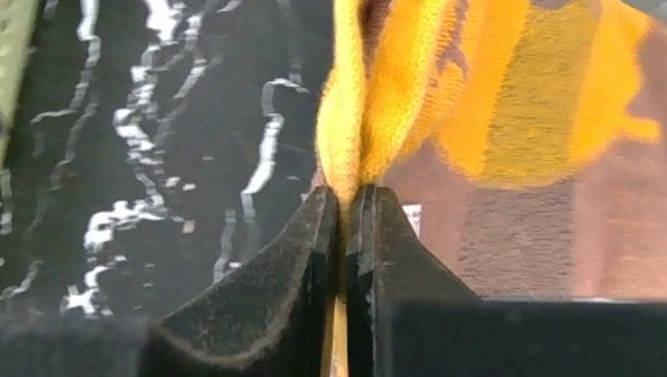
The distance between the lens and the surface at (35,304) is 19.1 inches.
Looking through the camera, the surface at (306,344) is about 3.7 inches away.
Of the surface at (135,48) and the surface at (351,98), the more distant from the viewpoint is the surface at (135,48).
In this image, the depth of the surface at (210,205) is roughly 16.3 inches.
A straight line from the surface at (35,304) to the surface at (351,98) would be 16.2 inches long.
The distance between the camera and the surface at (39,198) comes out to 18.5 inches.
